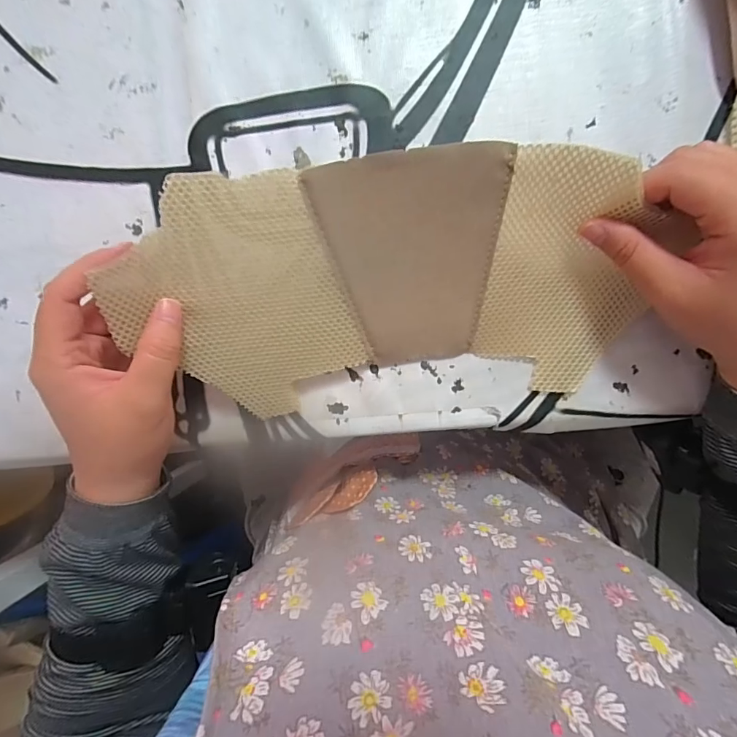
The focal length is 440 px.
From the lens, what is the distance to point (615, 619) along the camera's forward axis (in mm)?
219

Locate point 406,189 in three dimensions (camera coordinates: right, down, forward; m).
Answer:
(0.021, -0.099, 0.243)

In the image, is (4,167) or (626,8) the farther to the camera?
(4,167)

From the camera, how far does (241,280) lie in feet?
0.823

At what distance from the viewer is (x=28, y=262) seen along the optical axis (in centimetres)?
30.7

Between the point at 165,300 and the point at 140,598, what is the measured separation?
0.192m

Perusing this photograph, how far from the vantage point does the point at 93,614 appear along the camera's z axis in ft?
0.874

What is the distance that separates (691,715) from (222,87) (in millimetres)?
415

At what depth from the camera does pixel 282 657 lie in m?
0.210

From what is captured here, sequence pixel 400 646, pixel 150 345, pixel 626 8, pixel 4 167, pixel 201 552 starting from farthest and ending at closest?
pixel 201 552
pixel 4 167
pixel 626 8
pixel 150 345
pixel 400 646

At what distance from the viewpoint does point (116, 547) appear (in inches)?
10.34

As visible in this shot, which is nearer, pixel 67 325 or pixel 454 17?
pixel 67 325

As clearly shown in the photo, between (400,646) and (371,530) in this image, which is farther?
(371,530)

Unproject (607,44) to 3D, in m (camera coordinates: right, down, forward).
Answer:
(0.150, -0.203, 0.276)

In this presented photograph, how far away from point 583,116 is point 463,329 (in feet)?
0.507

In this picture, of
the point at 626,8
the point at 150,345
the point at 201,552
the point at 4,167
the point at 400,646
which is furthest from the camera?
the point at 201,552

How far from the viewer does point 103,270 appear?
0.225 metres

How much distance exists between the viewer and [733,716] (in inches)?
7.25

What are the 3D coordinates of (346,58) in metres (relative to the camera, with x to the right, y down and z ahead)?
(-0.014, -0.201, 0.284)

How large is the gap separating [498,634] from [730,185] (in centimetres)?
23.8

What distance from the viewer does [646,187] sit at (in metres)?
0.220

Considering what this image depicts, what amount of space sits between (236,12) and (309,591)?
36.2 centimetres

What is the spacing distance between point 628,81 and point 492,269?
0.499 ft
